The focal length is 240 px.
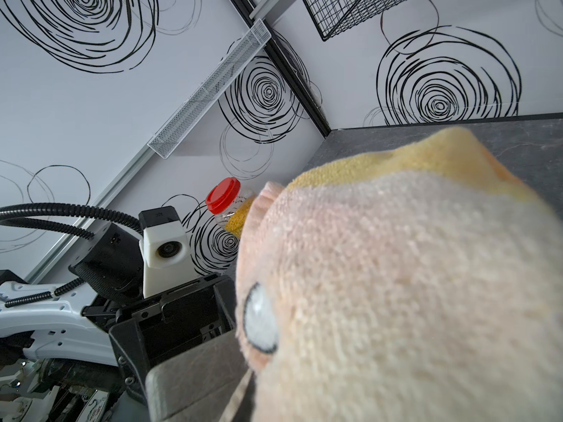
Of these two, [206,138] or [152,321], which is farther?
[206,138]

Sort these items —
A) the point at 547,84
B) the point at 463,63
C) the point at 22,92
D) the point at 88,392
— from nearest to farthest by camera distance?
the point at 547,84, the point at 463,63, the point at 22,92, the point at 88,392

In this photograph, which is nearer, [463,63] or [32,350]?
[32,350]

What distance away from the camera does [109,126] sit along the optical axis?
0.640 metres

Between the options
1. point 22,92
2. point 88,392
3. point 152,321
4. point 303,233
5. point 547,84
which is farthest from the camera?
point 88,392

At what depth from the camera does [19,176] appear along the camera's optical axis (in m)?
0.584

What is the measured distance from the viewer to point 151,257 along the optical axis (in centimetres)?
20.7

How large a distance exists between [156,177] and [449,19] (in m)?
0.773

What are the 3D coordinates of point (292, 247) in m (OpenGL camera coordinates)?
(0.003, -0.009, -0.061)

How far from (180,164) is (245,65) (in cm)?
33.5

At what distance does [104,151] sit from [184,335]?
601mm

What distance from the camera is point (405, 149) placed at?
0.214 feet

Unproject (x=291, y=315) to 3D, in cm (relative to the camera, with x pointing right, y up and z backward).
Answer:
(0.2, -2.3, -5.5)

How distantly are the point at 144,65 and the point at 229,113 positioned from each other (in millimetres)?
241

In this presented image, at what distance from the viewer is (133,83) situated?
64.3 cm

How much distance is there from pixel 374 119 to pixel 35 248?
0.983 meters

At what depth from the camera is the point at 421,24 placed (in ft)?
1.493

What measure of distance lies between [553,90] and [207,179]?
2.686 feet

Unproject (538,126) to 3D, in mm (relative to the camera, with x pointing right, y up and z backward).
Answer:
(446, 136, -384)

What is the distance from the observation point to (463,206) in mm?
49

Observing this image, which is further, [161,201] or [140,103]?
[161,201]

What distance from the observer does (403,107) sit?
624mm

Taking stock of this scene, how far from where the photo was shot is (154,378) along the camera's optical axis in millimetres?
104
